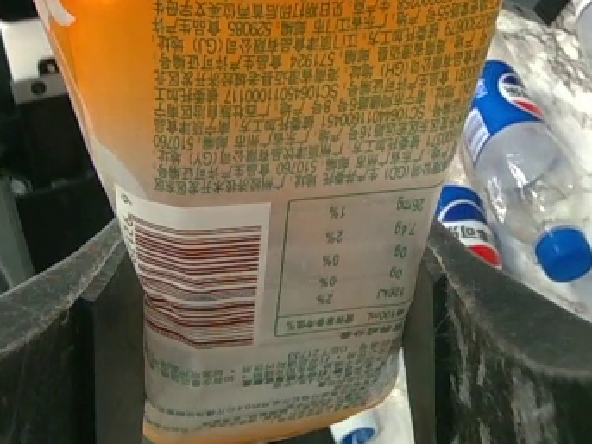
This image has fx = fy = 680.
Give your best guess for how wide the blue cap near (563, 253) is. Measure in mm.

28 mm wide.

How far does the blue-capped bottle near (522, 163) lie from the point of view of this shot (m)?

Maybe 0.440 m.

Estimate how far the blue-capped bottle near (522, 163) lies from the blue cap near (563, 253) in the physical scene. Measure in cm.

They're about 7.3 cm apart.

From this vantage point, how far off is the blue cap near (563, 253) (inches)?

Looks like 15.2 in.

